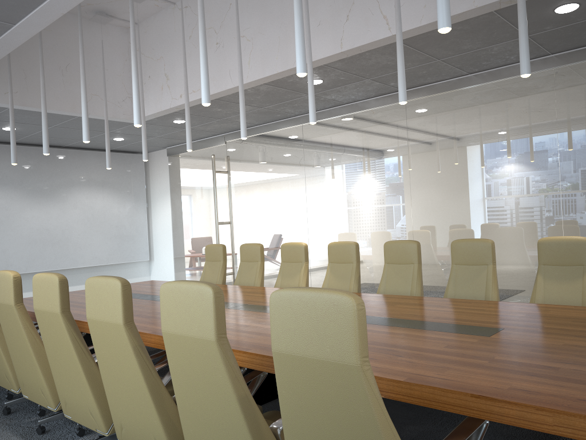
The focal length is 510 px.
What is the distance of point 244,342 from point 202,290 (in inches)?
42.9

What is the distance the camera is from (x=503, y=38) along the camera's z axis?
17.7ft

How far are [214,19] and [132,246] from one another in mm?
6267

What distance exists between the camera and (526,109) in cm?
633

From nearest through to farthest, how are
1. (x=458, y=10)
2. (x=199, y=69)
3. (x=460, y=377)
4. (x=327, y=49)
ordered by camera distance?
(x=460, y=377)
(x=458, y=10)
(x=327, y=49)
(x=199, y=69)

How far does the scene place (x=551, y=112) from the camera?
614 centimetres

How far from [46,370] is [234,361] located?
239 cm

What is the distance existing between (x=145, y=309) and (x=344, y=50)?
11.2 feet

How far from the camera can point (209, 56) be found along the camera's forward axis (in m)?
7.02

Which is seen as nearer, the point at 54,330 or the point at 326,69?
the point at 54,330

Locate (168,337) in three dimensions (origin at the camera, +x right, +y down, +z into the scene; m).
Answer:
(-0.63, 0.59, 2.56)

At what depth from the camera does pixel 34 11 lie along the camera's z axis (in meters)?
4.13

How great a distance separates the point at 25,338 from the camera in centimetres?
395

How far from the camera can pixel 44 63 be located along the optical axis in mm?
7332

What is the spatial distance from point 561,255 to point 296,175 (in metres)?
5.05

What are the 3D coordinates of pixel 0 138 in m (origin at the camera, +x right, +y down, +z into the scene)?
(-5.36, -1.50, 9.31)

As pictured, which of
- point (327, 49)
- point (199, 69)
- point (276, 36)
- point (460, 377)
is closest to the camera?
point (460, 377)

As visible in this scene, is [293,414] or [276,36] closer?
[293,414]

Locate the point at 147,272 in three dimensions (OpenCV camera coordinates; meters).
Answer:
(-3.46, 1.24, 12.05)

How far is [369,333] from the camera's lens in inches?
134

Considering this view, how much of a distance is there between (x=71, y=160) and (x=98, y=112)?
3.16 meters

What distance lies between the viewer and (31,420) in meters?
4.60
